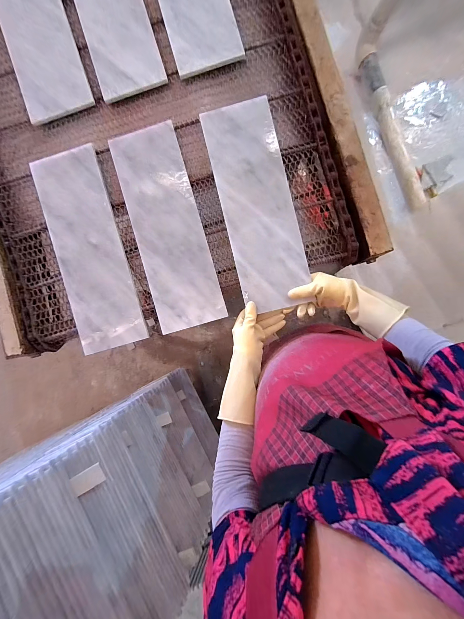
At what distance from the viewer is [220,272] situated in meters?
0.545

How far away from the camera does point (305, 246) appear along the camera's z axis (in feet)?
1.786

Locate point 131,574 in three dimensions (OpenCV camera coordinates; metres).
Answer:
(-0.215, 0.566, 0.494)

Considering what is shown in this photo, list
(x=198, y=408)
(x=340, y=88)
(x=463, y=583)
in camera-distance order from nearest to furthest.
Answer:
(x=463, y=583), (x=340, y=88), (x=198, y=408)

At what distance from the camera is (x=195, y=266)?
20.85 inches

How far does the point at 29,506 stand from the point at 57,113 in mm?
838

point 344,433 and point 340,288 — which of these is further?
point 340,288

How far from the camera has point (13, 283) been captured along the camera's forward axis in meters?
0.567

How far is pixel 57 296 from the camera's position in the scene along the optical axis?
0.589 m

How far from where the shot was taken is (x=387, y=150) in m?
1.351

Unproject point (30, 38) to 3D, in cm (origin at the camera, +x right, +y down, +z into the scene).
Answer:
(-48.6, -65.4, 55.8)

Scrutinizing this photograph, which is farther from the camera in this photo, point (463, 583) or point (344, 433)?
point (344, 433)

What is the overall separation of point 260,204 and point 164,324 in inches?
13.86

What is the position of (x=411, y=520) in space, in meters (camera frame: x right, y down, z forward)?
(0.097, 0.115, 0.126)

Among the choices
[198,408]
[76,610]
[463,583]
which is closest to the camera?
[463,583]

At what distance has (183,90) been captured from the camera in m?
0.560

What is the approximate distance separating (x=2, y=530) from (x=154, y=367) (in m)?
1.003

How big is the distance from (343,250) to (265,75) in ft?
1.491

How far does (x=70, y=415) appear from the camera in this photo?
1.344 metres

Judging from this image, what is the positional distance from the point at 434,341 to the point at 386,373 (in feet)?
0.686

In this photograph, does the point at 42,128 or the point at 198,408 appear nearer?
the point at 42,128

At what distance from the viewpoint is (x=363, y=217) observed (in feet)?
1.715

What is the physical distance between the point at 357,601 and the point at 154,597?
25.65 inches
